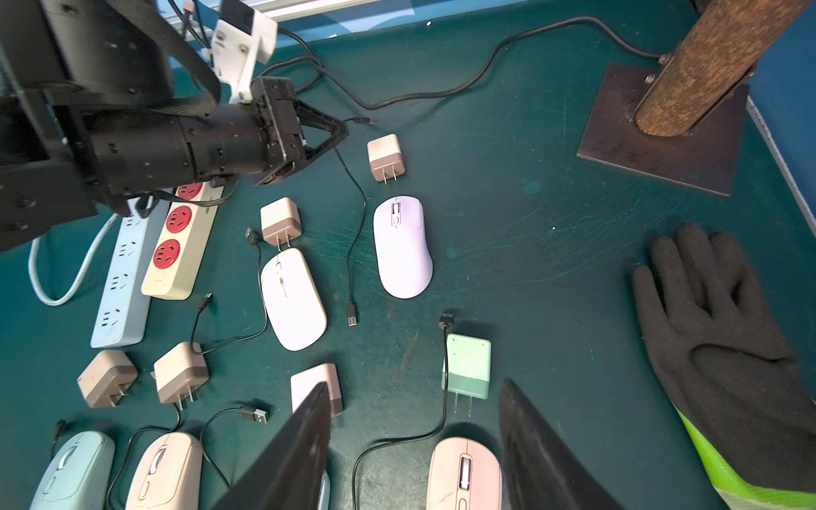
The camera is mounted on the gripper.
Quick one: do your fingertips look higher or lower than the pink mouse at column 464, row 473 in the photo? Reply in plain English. In the photo, the fingertips appear higher than the pink mouse at column 464, row 473.
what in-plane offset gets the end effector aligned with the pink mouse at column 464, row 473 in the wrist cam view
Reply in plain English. Jog 46 mm right and 172 mm down.
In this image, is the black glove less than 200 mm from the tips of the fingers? No
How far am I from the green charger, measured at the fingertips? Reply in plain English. 184 mm in a straight line.
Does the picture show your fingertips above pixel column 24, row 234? No.
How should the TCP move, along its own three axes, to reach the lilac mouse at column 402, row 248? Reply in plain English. Move 7 mm left, 54 mm down and 211 mm forward.
